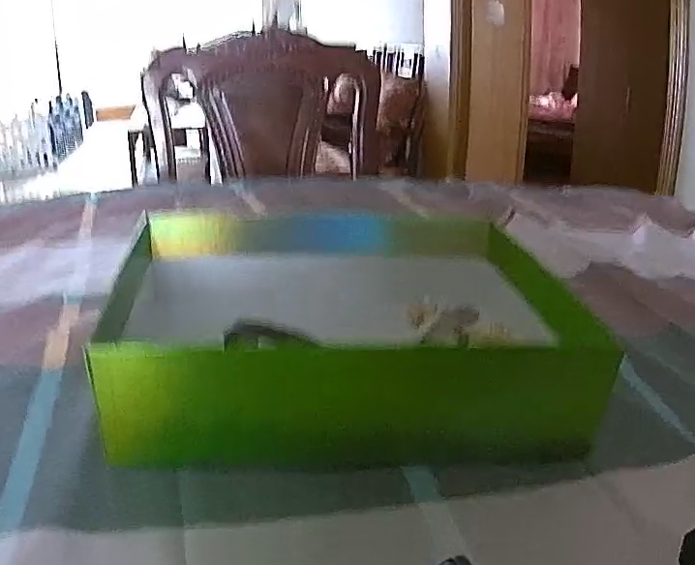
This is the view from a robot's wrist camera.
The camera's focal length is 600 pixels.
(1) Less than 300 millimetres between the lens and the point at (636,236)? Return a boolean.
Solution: False
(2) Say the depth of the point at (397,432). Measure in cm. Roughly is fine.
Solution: About 29 centimetres.
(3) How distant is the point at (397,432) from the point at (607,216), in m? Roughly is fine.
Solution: About 0.67 metres.
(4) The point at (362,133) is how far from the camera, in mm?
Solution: About 1130 millimetres.
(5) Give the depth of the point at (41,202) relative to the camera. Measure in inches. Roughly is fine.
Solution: About 28 inches.
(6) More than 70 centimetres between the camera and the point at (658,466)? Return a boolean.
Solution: False
